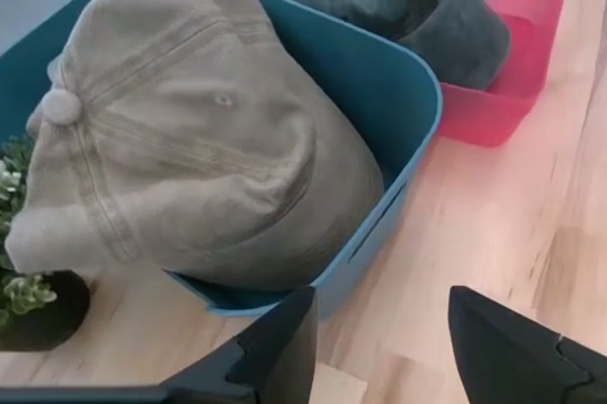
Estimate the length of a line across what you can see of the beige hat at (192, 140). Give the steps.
Physical size ≈ 19.6 cm
Edges: (27, 128), (370, 153)
Size in the image = √((370 - 27)² + (153 - 128)²) = 344 px
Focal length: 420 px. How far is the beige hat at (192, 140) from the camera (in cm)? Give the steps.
Distance = focal length × physical size / size in the image = 420 × 19.6 / 344 = 23.9 cm
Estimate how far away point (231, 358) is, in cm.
6.8
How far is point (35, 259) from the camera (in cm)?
16.5
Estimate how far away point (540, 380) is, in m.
0.065
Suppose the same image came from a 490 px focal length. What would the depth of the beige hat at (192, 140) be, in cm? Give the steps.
Distance = focal length × physical size / size in the image = 490 × 19.6 / 344 = 27.9 cm
